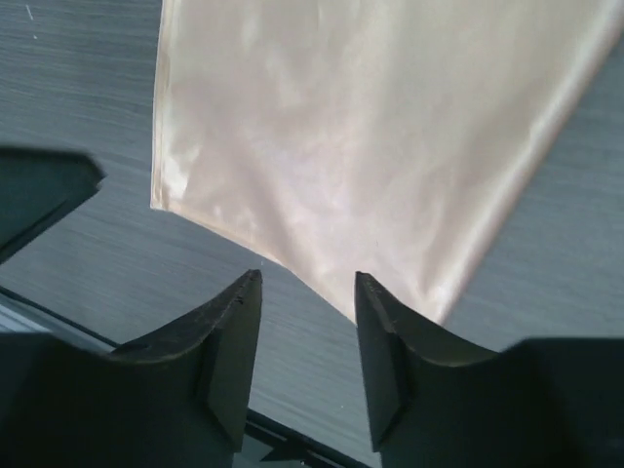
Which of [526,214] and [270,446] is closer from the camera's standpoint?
[526,214]

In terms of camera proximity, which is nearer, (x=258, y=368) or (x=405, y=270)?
(x=405, y=270)

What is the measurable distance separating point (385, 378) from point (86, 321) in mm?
456

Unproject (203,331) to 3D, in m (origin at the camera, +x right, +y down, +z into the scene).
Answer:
(-0.025, 0.022, 0.085)

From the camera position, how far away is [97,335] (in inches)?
17.71

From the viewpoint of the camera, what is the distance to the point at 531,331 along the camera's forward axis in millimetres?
234

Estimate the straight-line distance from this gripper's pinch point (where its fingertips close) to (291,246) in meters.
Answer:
0.13

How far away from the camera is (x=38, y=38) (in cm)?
30.7

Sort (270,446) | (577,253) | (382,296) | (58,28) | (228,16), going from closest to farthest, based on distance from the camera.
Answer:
(382,296)
(577,253)
(228,16)
(58,28)
(270,446)

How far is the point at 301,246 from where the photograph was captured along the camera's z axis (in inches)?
10.98

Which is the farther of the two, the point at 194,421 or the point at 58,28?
the point at 58,28

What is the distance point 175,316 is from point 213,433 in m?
0.31

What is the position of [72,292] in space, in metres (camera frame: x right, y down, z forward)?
(-0.277, 0.067, 0.435)

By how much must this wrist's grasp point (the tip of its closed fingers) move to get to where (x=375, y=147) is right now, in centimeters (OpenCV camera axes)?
(4.0, -7.0, 8.0)

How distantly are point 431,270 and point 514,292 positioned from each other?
0.05 m

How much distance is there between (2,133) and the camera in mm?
374

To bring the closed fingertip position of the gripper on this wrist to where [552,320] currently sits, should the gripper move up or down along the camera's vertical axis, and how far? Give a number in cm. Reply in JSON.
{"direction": "down", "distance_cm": 3.4}

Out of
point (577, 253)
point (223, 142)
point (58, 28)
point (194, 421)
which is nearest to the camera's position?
point (194, 421)

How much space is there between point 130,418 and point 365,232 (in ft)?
0.68

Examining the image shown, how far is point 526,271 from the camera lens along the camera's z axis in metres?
0.22

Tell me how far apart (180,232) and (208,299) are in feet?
0.22

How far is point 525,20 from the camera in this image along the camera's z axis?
17.8cm

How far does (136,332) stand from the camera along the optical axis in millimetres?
413

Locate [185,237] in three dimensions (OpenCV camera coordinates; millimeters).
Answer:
(-109, 3, 326)

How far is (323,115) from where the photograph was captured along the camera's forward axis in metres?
0.24

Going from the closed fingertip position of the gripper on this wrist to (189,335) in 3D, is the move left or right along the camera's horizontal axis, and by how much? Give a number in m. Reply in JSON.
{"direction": "left", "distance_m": 0.024}

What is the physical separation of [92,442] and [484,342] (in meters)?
0.25
